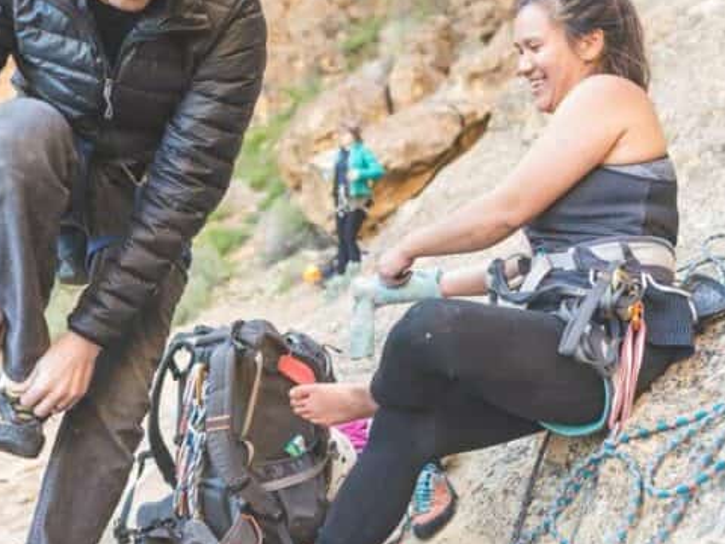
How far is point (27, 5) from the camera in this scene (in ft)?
6.90

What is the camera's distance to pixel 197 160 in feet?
7.27

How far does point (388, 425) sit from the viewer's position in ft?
6.67

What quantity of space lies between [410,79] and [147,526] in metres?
7.16

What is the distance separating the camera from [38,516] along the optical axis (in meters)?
2.22

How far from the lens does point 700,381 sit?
2152mm

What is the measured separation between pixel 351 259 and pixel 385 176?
900mm

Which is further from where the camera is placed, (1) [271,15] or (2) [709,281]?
(1) [271,15]

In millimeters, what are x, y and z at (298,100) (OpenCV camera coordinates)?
(-842, -2277, 12578)

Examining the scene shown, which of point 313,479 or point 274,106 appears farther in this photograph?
point 274,106

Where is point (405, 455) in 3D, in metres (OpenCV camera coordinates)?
(0.10, 0.40, 2.01)

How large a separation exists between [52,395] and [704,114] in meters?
4.20

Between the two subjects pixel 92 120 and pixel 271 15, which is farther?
pixel 271 15

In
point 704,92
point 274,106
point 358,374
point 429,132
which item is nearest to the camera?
point 358,374

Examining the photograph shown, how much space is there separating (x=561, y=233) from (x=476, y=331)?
1.47ft

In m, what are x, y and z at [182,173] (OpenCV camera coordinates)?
(-0.42, -0.23, 2.21)

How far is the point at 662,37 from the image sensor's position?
6579mm

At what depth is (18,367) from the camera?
6.63ft

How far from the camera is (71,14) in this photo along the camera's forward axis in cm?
210

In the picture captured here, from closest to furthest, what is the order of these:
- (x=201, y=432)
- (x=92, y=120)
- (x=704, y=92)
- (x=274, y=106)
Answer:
(x=92, y=120) → (x=201, y=432) → (x=704, y=92) → (x=274, y=106)

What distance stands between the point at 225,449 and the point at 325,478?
38 centimetres

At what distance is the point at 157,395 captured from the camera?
270 cm

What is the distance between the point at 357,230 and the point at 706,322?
537cm
